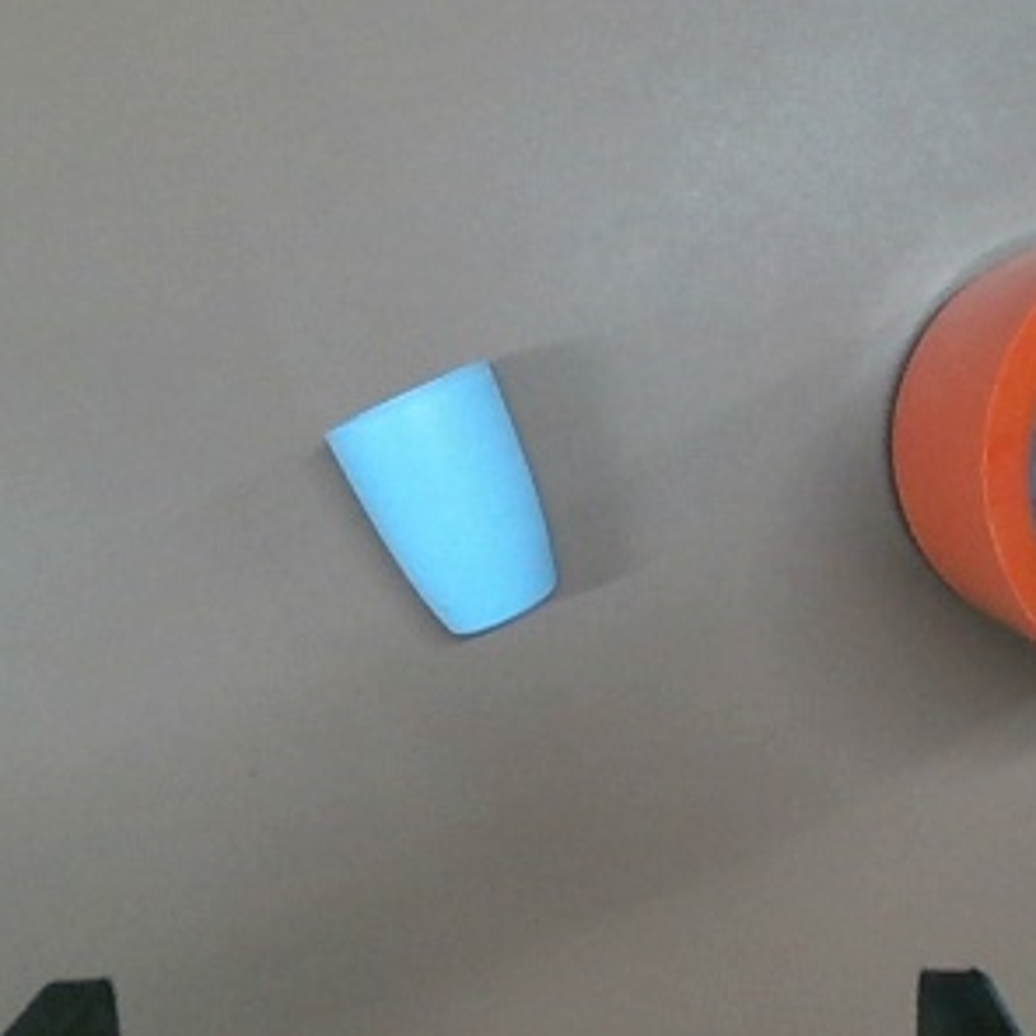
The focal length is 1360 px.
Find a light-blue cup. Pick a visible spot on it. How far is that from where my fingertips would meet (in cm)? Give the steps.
Where the fingertips would meet: pixel (521, 995), depth: about 16.4 cm
Light-blue cup: pixel (435, 463), depth: about 56.7 cm
Ahead = object depth - fingertip depth = 56.7 - 16.4 = 40.3 cm
Right of the fingertips: about -6.2 cm
Down from the fingertips: about -7.6 cm
Distance = sqrt(ahead^2 + right^2 + down^2) = sqrt(40.3^2 + (-6.2)^2 + (-7.6)^2) = 41.5 cm
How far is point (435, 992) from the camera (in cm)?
65.2
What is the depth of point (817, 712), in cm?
63.4
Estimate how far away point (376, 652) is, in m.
0.637
